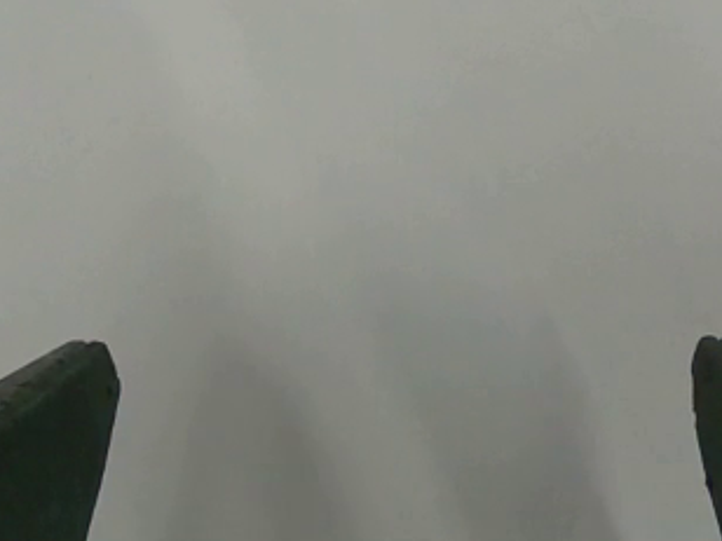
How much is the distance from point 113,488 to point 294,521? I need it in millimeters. ~33 mm
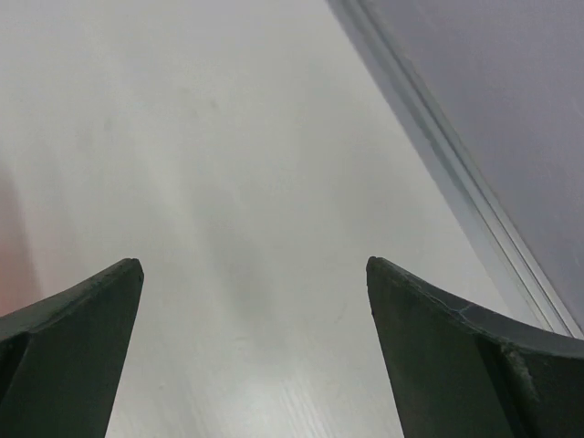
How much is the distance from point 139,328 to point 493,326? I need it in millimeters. ~254 mm
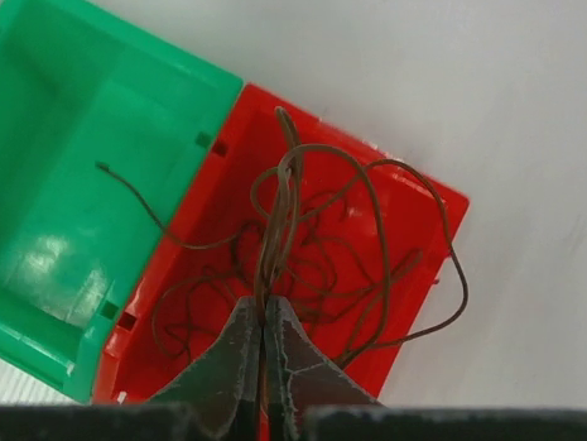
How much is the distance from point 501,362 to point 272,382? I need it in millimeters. ~279 mm
